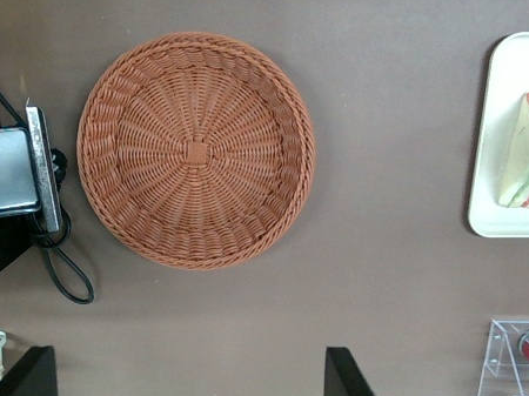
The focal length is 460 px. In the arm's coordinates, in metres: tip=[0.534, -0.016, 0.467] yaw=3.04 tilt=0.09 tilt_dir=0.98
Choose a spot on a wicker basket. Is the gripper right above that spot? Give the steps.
Wicker basket: at (195, 141)
Where the gripper would land: (232, 162)
Error right in the picture ~ -0.047 m
Error up in the picture ~ 0.028 m
Picture right, in the arm's axes = (cos(yaw), sin(yaw)) = (cos(3.04), sin(3.04)) = (-0.995, 0.101)
Picture up, in the arm's axes = (-sin(yaw), cos(yaw)) = (-0.101, -0.995)
Move = error right * picture right + error up * picture up = -0.047 * (-0.995, 0.101) + 0.028 * (-0.101, -0.995) = (0.044, -0.033) m
Goal = tip + move = (0.534, -0.016) + (0.044, -0.033) = (0.578, -0.049) m
Length of the move = sqrt(0.044**2 + (-0.033)**2) = 0.055 m
Lined up (within 0.02 m)? 0.055 >= 0.02, so no
